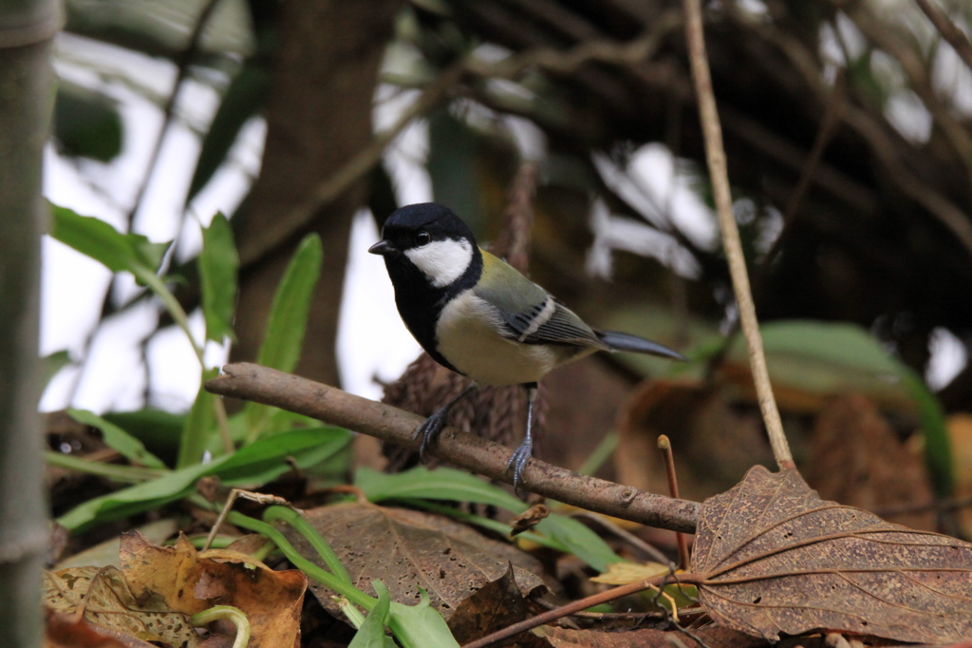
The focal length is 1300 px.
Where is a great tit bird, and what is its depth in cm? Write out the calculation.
Pixel: (482, 314)
Edges: (383, 232), (683, 357)
Size in the image = √((683 - 383)² + (357 - 232)²) = 325 px
True size ≈ 15.5 cm
Distance from the camera = focal length · true size / size in the image = 1300 · 15.5 / 325 = 62.0 cm
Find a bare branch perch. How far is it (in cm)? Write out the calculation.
Pixel: (451, 445)
Edges: (214, 378), (692, 523)
Size in the image = √((692 - 214)² + (523 - 378)²) = 500 px
True size ≈ 19.8 cm
Distance from the camera = focal length · true size / size in the image = 1300 · 19.8 / 500 = 51.5 cm
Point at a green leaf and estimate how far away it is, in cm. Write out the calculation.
Pixel: (224, 469)
Edges: (61, 522), (346, 431)
Size in the image = √((346 - 61)² + (522 - 431)²) = 299 px
True size ≈ 12.3 cm
Distance from the camera = focal length · true size / size in the image = 1300 · 12.3 / 299 = 53.5 cm
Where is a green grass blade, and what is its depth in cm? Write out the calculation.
Pixel: (287, 323)
Edges: (250, 442), (314, 234)
Size in the image = √((314 - 250)² + (442 - 234)²) = 218 px
True size ≈ 10.1 cm
Distance from the camera = focal length · true size / size in the image = 1300 · 10.1 / 218 = 60.2 cm
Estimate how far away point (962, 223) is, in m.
0.820
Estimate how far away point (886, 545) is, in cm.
46.3
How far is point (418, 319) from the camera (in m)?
0.610
